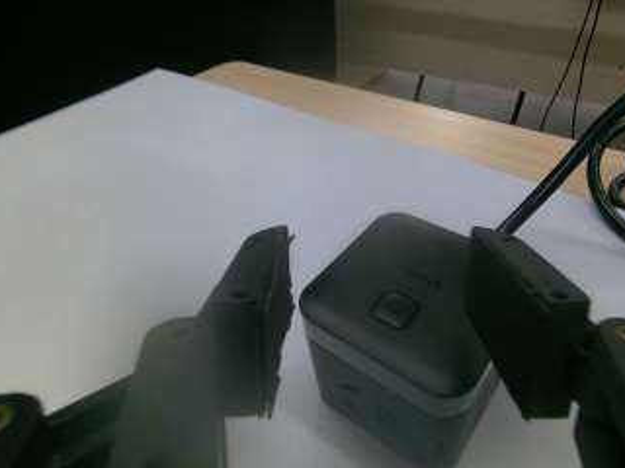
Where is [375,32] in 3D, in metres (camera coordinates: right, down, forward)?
(0.219, -0.692, 1.436)

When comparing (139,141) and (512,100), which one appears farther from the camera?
(512,100)

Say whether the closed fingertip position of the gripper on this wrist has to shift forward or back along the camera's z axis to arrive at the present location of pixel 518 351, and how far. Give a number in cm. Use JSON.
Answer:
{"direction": "back", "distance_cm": 3.7}

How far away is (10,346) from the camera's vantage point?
21.3cm

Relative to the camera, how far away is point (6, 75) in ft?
2.049

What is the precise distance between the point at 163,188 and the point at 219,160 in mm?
45

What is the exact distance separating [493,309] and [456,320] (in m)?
0.038

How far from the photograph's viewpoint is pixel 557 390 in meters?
0.069

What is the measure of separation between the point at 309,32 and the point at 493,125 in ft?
2.871

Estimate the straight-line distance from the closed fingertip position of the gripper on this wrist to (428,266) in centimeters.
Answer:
3.4

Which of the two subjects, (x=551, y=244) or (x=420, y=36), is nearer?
(x=551, y=244)

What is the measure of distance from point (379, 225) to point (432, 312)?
0.043 m

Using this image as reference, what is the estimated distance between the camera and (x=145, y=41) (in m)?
0.745

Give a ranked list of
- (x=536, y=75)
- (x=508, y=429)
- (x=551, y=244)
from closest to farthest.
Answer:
(x=508, y=429)
(x=551, y=244)
(x=536, y=75)

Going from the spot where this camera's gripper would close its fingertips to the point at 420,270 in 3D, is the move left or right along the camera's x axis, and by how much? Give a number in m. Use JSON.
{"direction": "right", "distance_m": 0.019}

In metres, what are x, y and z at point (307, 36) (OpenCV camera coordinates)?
(-0.011, -0.512, 1.094)

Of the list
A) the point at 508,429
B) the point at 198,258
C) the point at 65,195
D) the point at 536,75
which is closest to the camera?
the point at 508,429

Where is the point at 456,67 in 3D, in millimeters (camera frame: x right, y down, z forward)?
(463, -538, 1333)

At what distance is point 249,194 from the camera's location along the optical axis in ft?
0.931

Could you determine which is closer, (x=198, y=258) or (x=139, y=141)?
(x=198, y=258)

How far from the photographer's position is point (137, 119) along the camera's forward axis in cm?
39.3

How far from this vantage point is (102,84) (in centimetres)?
71.7

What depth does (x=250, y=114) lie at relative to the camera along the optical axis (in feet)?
1.227

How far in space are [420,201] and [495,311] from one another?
0.177m

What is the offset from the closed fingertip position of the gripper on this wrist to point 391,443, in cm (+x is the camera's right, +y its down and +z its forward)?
(1.1, 6.7, 3.5)

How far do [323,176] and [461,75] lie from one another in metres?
1.244

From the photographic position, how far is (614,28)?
40.14 inches
